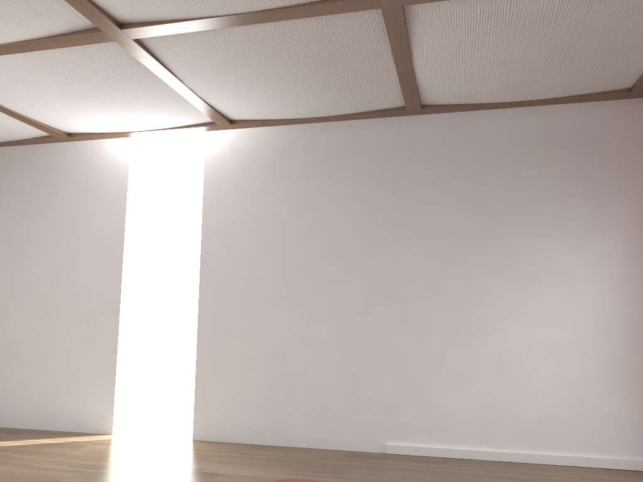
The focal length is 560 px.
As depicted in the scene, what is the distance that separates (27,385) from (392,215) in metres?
3.37

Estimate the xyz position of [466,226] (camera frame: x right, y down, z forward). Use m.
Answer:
(1.05, -0.10, 4.02)

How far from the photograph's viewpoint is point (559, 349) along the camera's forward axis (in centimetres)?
376

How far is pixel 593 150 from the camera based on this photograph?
3.89 m

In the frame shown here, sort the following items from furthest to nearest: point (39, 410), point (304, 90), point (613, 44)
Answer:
point (39, 410), point (304, 90), point (613, 44)

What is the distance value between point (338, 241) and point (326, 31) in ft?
5.87

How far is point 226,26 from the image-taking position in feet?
9.05

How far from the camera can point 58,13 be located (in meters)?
2.68

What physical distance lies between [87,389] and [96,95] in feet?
7.98

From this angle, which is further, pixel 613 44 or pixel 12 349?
pixel 12 349

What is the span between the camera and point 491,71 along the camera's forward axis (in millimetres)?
3145

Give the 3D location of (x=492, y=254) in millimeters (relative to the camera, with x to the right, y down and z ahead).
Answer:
(1215, 96, 3953)

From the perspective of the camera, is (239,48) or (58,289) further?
(58,289)

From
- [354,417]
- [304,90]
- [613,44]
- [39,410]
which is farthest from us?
[39,410]

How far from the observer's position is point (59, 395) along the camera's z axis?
15.2ft

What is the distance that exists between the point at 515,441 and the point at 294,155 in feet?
8.61

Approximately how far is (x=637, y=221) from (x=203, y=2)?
10.1 feet

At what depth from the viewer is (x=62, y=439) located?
14.0 ft

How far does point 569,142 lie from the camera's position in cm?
393

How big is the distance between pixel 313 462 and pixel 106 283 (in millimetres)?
2300

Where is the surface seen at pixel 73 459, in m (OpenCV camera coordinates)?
(-1.63, 1.44, 3.66)

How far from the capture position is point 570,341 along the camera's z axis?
12.3ft

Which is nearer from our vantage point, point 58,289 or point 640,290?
point 640,290
